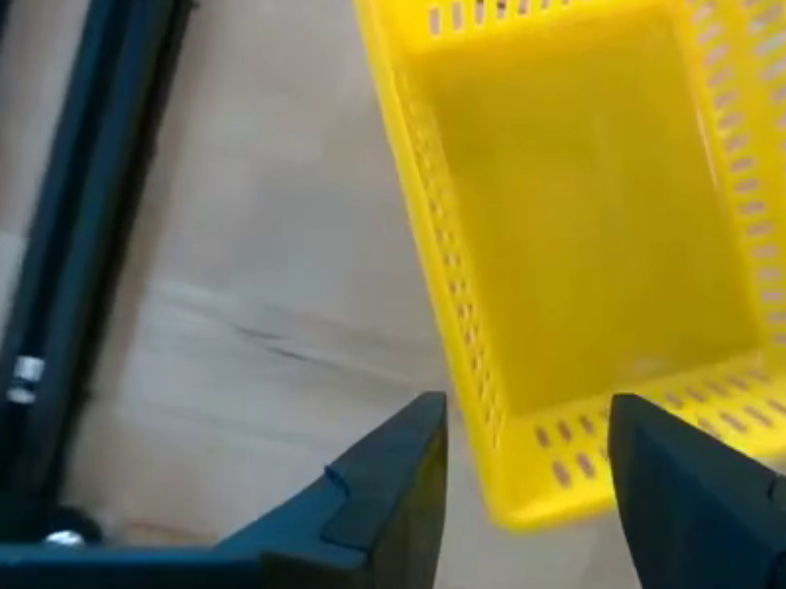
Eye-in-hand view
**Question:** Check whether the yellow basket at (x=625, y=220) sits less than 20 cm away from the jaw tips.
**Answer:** yes

